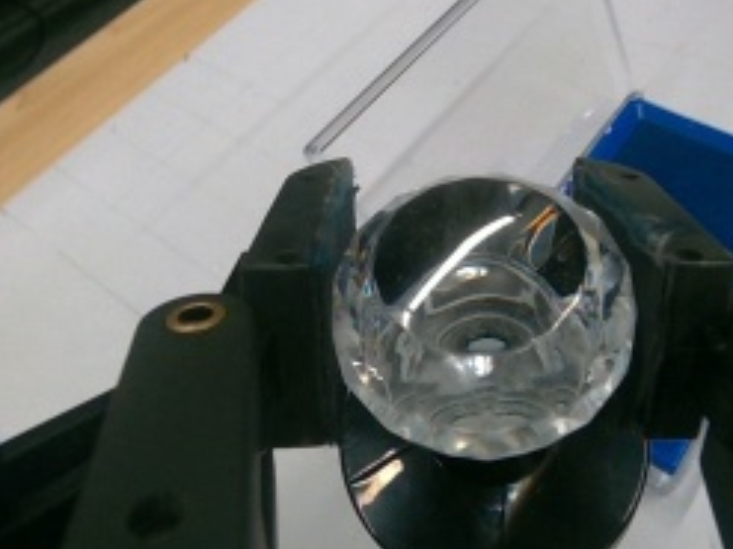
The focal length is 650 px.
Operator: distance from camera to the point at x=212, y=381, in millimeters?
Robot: 70
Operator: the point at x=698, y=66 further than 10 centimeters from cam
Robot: yes
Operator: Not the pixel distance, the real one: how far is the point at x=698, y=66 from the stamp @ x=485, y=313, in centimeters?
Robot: 25.3
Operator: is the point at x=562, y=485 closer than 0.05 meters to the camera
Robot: no
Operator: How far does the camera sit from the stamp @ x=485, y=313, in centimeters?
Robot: 9.3
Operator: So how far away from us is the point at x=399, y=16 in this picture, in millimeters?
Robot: 340
